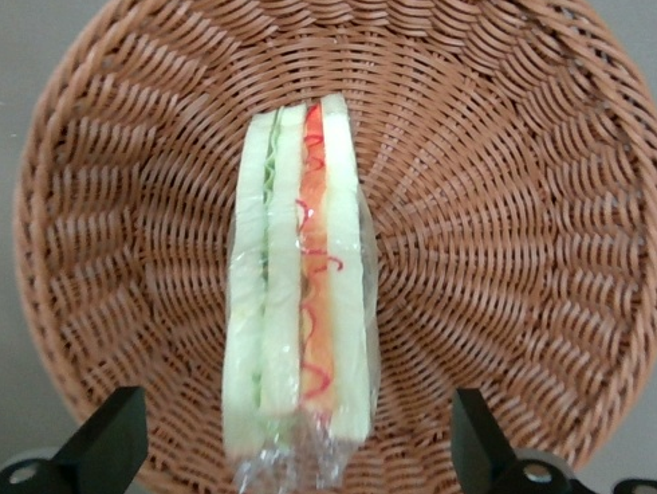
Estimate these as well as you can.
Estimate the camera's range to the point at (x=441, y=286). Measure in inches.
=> Approximately 10.6 in
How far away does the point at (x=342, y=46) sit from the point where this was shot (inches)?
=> Approximately 9.8 in
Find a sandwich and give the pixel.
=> (x=301, y=305)
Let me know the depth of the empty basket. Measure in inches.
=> Empty basket not visible
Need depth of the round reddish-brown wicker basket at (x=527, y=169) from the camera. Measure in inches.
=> Approximately 10.1 in
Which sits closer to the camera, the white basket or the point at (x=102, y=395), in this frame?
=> White basket not visible
